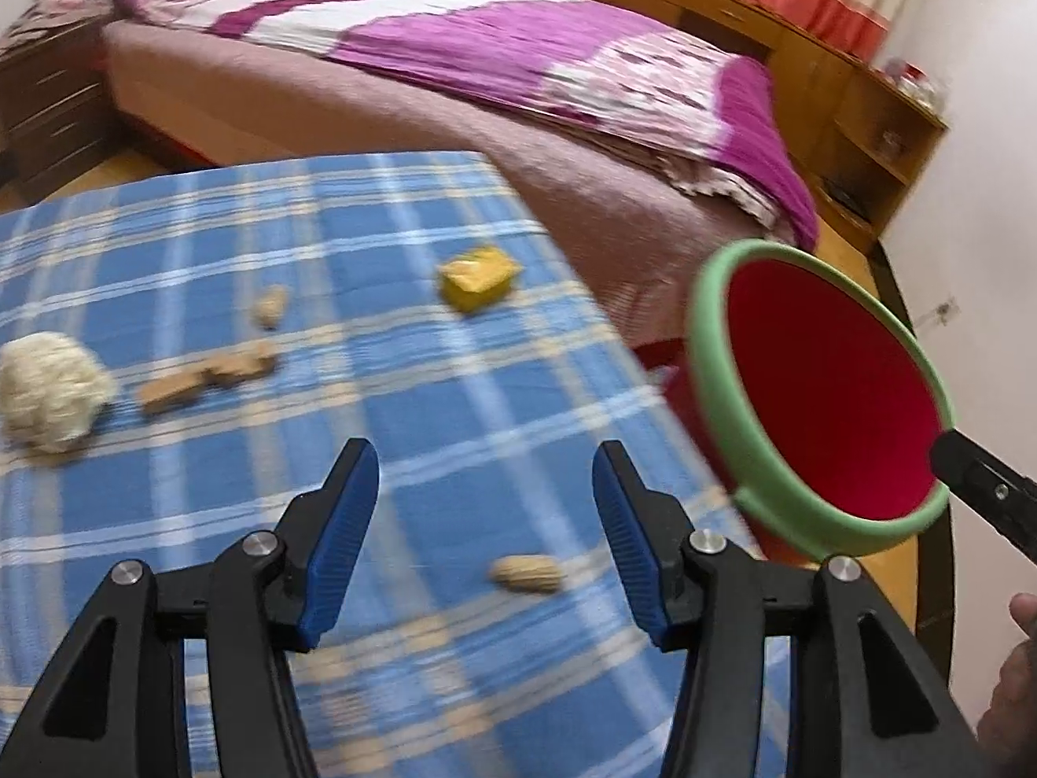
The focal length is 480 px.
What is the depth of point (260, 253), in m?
0.27
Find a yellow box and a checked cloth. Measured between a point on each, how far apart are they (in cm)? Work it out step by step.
Yellow box: at (481, 275), depth ≈ 26.7 cm
Checked cloth: at (450, 691), depth ≈ 13.6 cm
Offset in the image plane ≈ 15.8 cm
Depth offset = 26.7 − 13.6 = 13.1 cm
Total distance = √(offset in the image plane² + depth offset²) = √(15.8² + 13.1²) = 20.5 cm
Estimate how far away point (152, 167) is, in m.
1.19
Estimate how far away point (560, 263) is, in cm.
31.7
